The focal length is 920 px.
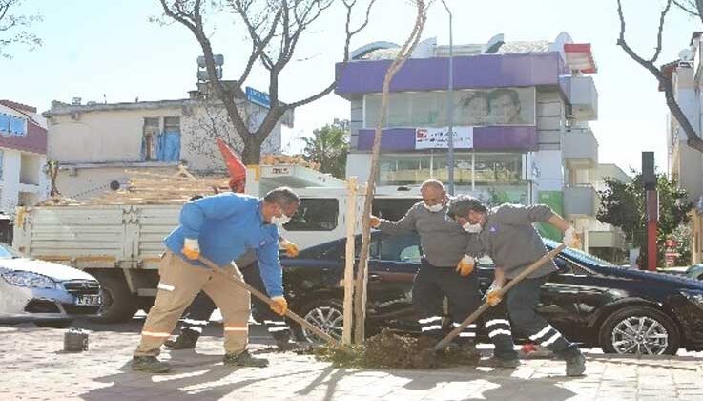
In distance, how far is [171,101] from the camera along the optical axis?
125ft

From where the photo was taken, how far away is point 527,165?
121 feet

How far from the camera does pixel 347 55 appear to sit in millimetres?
24703

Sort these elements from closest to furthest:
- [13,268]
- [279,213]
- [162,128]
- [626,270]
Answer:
[279,213], [626,270], [13,268], [162,128]

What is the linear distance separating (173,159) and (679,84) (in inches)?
1181

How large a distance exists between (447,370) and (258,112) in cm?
2960

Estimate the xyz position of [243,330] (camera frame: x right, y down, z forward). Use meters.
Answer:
(-0.90, 1.09, 7.63)

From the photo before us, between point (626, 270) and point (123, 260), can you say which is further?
point (123, 260)

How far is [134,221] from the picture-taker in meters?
13.6

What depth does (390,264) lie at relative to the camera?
981 centimetres

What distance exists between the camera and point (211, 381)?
6.68m

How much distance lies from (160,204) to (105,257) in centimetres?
114

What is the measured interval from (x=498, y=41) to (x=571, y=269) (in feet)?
110

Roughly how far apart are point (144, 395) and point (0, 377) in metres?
1.41

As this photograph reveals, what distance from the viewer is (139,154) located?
38.6 metres

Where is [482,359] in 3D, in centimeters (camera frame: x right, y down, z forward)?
(116, 140, 809)

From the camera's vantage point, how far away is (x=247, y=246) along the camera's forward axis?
7371 mm

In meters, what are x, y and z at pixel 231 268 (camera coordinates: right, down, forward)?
(-1.00, 0.57, 7.62)

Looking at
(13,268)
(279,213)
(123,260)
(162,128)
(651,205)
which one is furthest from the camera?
(162,128)

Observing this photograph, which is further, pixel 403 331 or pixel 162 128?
pixel 162 128

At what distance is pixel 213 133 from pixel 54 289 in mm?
25765

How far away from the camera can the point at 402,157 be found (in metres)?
39.2

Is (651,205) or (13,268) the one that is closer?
(13,268)
